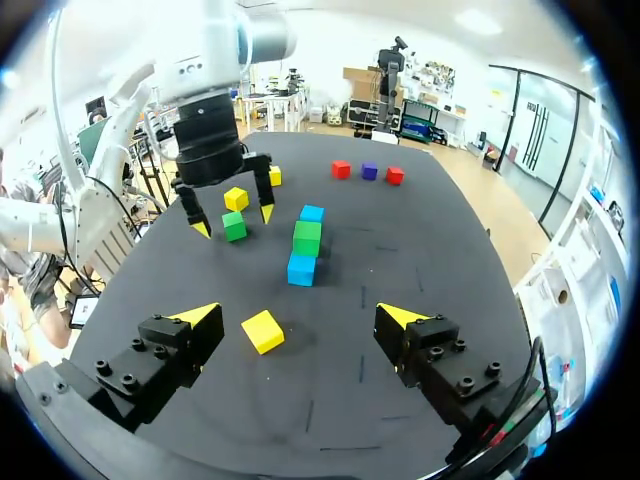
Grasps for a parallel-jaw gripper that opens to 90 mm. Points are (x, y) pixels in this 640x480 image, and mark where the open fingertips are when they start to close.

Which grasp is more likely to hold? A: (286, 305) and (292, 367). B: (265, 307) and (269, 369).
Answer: B

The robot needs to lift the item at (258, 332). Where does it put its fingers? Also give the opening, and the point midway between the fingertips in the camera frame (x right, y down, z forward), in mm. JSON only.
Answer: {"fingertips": [[244, 348], [286, 324]], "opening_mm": 52, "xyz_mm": [-42, 108, 197]}

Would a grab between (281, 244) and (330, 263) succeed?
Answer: Yes

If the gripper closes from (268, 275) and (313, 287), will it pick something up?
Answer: No

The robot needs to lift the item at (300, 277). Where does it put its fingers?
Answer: [[283, 251], [327, 258]]

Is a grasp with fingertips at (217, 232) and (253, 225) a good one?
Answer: Yes

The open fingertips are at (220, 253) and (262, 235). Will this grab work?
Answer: No

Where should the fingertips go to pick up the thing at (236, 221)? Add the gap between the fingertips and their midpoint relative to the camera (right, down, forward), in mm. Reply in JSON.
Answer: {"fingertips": [[220, 234], [251, 225]], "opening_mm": 51, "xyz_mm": [-108, -4, 313]}

